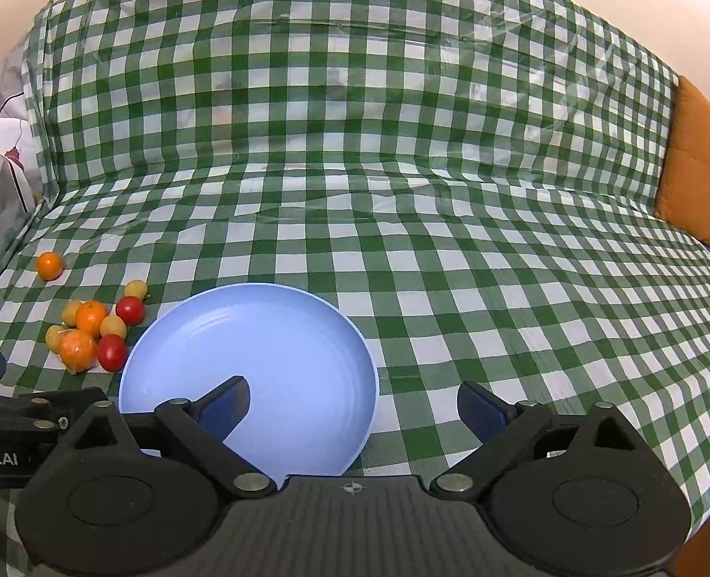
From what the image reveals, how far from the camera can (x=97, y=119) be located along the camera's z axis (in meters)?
0.37

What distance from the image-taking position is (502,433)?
0.07m

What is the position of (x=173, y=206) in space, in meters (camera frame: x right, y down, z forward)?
(-0.255, -0.117, 0.428)

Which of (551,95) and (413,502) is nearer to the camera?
(413,502)

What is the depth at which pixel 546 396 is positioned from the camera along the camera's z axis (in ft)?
0.87

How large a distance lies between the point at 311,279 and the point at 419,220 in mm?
171

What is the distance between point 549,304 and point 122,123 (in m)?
0.64

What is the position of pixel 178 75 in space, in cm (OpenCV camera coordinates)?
(-25.1, -30.8, 37.7)

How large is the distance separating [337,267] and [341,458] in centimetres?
21.2

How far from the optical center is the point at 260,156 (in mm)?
480

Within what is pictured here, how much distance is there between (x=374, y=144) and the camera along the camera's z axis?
495 millimetres

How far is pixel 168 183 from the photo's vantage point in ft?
1.53

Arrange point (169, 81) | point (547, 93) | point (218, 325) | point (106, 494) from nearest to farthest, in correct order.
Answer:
point (106, 494) < point (218, 325) < point (169, 81) < point (547, 93)

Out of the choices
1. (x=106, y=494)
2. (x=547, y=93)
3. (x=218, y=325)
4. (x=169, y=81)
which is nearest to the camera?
(x=106, y=494)

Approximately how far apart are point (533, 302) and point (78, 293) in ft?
1.69

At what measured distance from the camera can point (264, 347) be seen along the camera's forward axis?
10.10 inches

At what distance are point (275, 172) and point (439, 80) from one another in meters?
0.29

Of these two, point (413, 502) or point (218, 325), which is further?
point (218, 325)

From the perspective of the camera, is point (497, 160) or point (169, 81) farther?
point (497, 160)

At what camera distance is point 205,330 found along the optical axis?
0.25 m

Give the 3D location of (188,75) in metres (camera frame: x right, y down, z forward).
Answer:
(-0.237, -0.307, 0.381)

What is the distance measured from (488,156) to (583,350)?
362mm

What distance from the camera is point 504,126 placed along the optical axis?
19.28 inches
